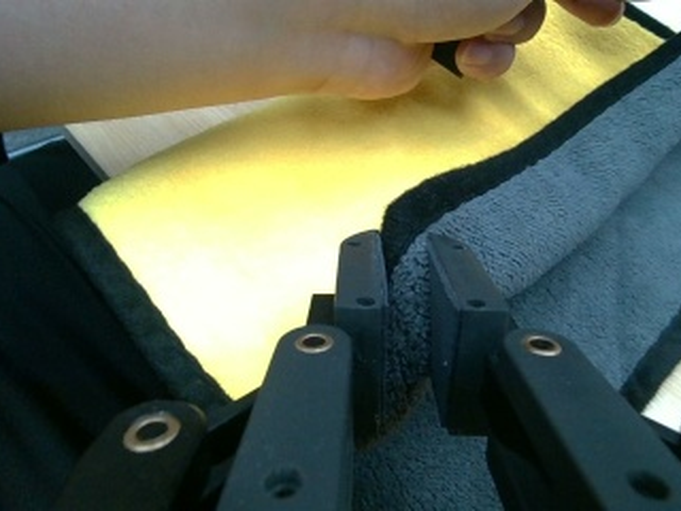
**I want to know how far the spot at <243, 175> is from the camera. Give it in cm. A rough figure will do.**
19 cm

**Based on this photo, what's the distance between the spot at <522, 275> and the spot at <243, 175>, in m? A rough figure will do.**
0.11 m

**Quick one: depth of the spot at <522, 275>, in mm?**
126 mm

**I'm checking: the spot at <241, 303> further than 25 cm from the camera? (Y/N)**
N

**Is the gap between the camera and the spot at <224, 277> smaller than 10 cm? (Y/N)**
N

